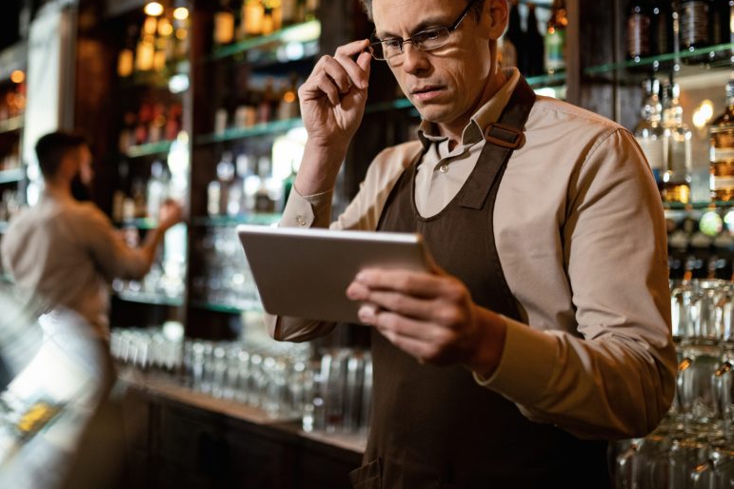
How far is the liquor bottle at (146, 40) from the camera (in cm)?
511.1
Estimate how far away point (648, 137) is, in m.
2.533
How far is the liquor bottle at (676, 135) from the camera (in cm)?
250.8
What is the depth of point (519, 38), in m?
3.006
